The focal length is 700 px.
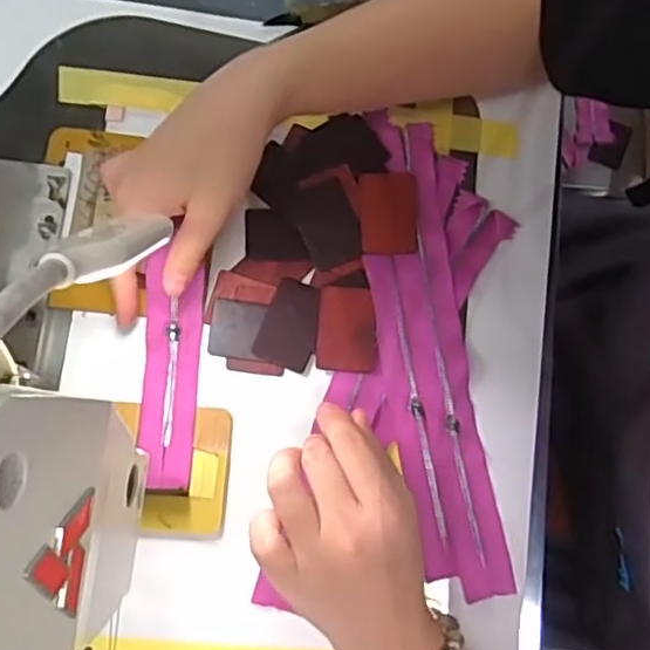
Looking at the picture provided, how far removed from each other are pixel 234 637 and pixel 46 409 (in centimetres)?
25.7

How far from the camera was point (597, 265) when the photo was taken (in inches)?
22.52

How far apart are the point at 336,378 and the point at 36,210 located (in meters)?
0.209

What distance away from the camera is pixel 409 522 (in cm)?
31.8

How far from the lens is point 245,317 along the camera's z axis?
1.414ft

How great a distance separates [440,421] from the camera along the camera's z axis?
0.421 m

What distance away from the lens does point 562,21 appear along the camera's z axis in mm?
404

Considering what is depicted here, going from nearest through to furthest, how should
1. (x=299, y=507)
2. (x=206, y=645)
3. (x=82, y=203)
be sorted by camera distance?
(x=299, y=507)
(x=206, y=645)
(x=82, y=203)

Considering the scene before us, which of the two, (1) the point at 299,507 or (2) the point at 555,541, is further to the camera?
(2) the point at 555,541

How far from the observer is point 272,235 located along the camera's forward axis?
0.442 metres

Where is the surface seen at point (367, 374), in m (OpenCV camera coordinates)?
(0.025, 0.030, 0.423)

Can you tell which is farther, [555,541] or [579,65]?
[555,541]

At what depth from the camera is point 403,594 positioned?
1.077ft

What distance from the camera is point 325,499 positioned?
321mm

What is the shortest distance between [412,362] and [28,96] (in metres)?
0.298

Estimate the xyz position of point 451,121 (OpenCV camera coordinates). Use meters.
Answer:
(0.082, -0.133, 0.458)

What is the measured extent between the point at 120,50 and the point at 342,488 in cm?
32.3

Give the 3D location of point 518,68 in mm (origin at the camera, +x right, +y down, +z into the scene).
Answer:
(120, -159, 435)

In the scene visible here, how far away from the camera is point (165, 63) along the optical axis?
46.5 centimetres

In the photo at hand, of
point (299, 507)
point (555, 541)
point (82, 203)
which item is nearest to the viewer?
point (299, 507)

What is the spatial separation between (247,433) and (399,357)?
0.102m

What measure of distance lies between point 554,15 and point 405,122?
0.106 metres

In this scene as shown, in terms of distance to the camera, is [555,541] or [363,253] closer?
[363,253]
